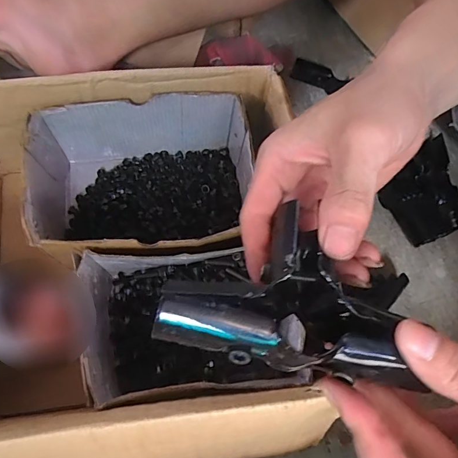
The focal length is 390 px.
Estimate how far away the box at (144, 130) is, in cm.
39.9
